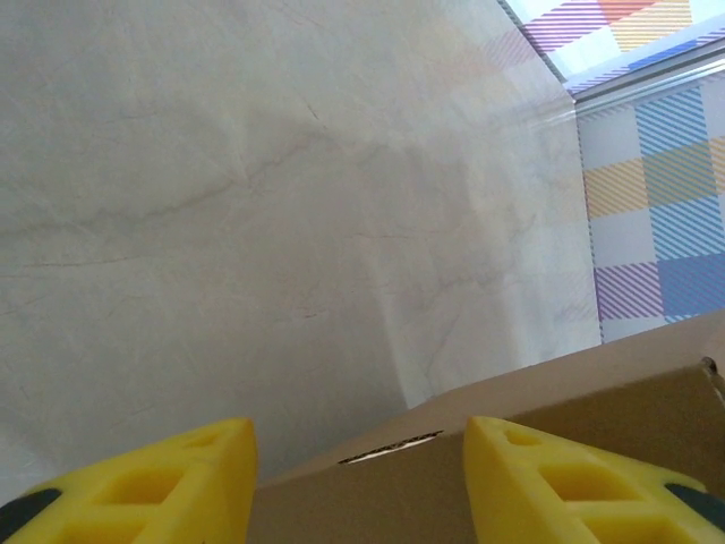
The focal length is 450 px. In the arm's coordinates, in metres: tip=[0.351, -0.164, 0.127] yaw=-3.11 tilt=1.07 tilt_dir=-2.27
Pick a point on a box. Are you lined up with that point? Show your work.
Box: at (640, 397)
Going straight down, the gripper lands at: (132, 421)
Offset right in the image ≈ 0.016 m
Offset up in the image ≈ 0.008 m
Image right, in the arm's axes = (cos(yaw), sin(yaw)) = (cos(-3.11), sin(-3.11)) = (-1.000, -0.032)
Image up, in the arm's axes = (-sin(yaw), cos(yaw)) = (0.032, -1.000)
Move = offset right * image right + offset up * image up = 0.016 * (-1.000, -0.032) + 0.008 * (0.032, -1.000) = (-0.016, -0.009) m
Goal = tip + move = (0.351, -0.164) + (-0.016, -0.009) = (0.335, -0.173) m
Length of the move = sqrt((-0.016)^2 + (-0.009)^2) = 0.018 m
Lined up (within 0.02 m)? 0.018 < 0.02, so yes
